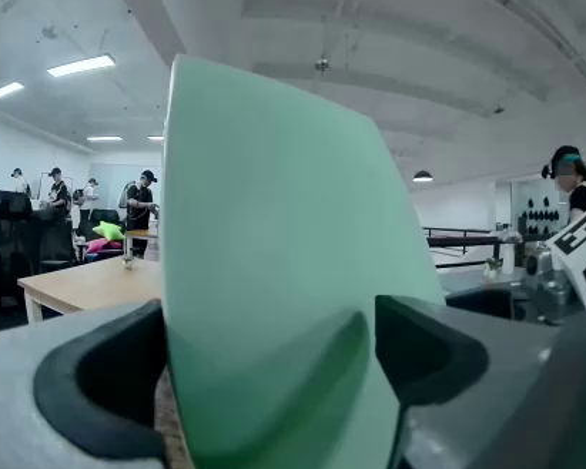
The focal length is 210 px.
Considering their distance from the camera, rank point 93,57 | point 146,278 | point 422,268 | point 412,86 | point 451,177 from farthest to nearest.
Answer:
1. point 451,177
2. point 412,86
3. point 93,57
4. point 146,278
5. point 422,268

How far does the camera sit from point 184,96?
107 millimetres

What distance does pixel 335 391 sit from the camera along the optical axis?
11.5 centimetres

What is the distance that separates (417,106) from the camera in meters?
3.885

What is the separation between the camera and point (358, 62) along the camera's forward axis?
2.824m

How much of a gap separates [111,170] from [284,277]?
289.98 inches

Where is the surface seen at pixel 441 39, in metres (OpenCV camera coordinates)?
(2.144, -2.552, 1.903)

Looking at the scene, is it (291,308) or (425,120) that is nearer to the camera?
(291,308)

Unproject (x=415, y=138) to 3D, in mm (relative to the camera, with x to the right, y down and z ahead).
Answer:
(3487, -2541, 5228)

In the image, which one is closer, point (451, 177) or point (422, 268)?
point (422, 268)

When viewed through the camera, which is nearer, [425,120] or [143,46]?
[143,46]

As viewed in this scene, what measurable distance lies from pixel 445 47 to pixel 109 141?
8088 millimetres

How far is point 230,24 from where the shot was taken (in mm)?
1853

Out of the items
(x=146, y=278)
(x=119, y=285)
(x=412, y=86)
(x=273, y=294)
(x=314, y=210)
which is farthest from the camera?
(x=412, y=86)

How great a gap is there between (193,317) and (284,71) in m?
4.124

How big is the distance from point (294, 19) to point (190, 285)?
124.94 inches

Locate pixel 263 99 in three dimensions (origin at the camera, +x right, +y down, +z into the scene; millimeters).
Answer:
(-20, -96, 133)

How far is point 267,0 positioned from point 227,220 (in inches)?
119.16

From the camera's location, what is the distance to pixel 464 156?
4790mm

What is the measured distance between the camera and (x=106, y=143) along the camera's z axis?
4.615m

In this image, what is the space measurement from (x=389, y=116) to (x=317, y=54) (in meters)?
2.630

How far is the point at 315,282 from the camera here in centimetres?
12.1

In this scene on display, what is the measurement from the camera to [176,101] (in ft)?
0.343
